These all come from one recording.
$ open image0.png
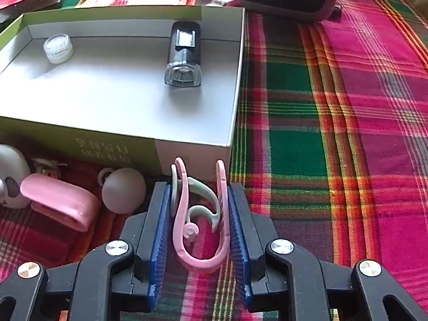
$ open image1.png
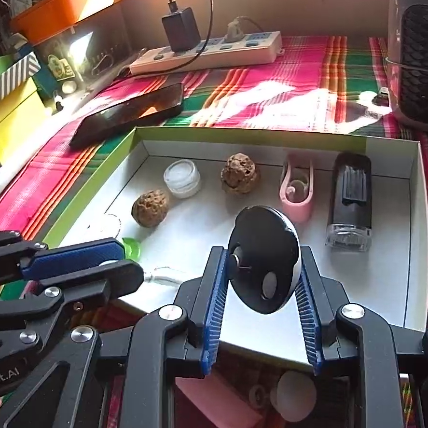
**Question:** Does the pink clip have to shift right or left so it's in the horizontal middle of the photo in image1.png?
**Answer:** left

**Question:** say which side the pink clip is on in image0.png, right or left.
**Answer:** left

